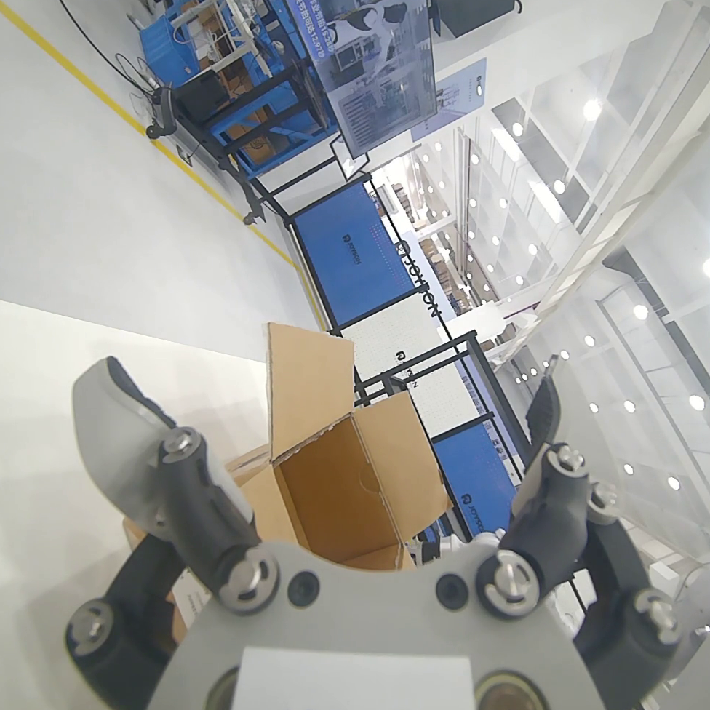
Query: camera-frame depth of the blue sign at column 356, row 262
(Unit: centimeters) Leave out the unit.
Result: 362.7
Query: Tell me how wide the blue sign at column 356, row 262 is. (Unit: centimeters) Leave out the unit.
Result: 86.5
